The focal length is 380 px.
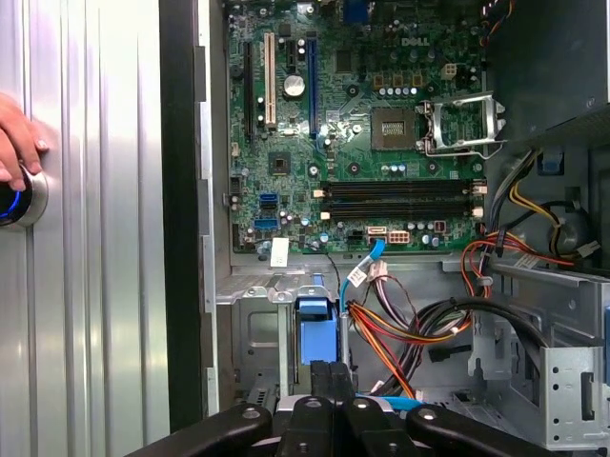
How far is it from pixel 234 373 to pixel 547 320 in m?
0.282

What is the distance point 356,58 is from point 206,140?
0.215 m

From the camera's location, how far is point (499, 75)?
13.50 inches

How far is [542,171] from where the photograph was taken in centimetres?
36.8

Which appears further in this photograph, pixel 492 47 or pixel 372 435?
pixel 492 47

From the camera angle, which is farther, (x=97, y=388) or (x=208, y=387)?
(x=97, y=388)

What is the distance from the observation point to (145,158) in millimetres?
387

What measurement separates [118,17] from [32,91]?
4.63 inches

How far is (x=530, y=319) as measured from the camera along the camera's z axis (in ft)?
0.943

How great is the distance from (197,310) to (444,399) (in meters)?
0.282

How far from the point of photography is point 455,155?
1.184ft

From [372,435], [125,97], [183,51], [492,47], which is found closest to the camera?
[372,435]

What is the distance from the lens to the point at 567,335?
24.6 centimetres

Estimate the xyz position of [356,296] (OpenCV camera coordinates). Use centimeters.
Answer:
(5.1, 6.2, 37.0)

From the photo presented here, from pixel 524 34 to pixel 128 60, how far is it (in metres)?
0.370

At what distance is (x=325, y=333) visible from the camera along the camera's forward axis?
22.6cm

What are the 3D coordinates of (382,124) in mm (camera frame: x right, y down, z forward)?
(74, -105, 361)

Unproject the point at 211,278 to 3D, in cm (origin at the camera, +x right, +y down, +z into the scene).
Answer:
(-5.4, 2.6, 21.7)

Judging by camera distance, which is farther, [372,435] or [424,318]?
[424,318]

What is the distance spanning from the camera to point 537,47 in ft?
0.936

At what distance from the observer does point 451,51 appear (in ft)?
1.179

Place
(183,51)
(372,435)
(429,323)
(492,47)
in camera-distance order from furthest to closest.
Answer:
(492,47) → (429,323) → (183,51) → (372,435)

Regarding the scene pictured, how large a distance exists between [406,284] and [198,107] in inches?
10.17
